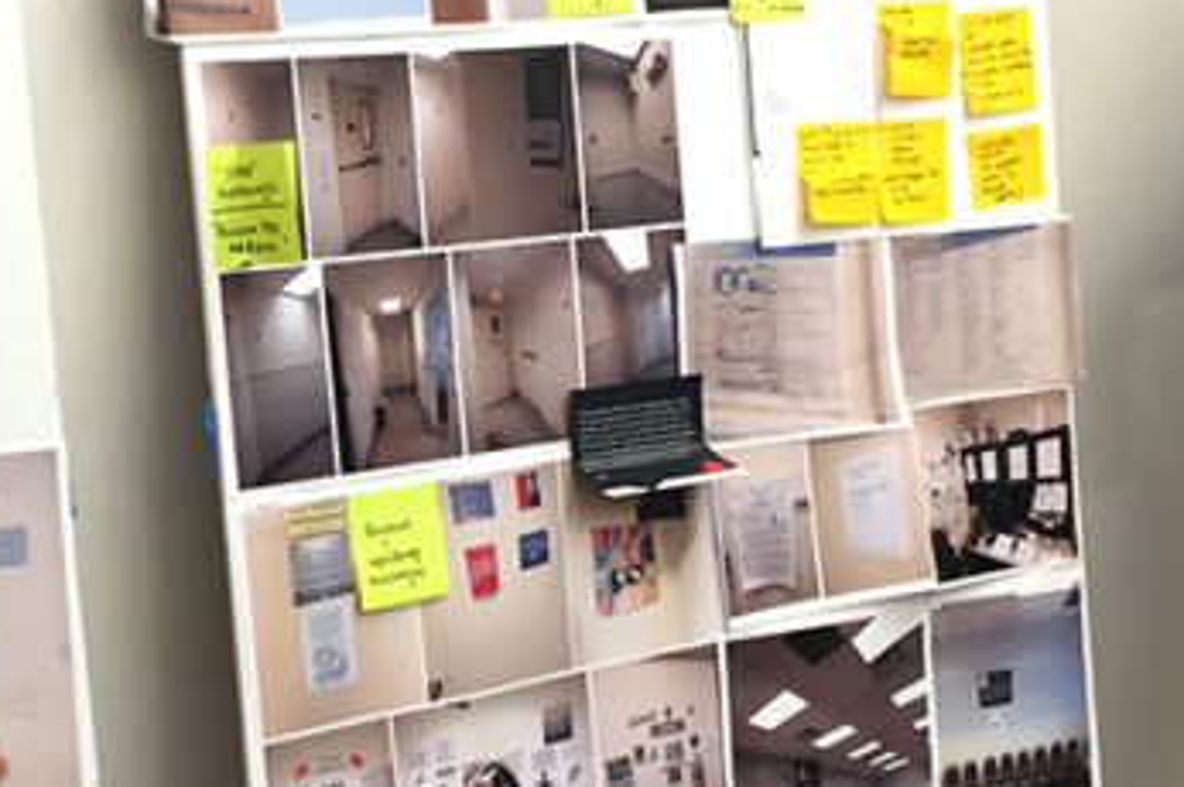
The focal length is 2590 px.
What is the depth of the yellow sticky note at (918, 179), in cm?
201.8
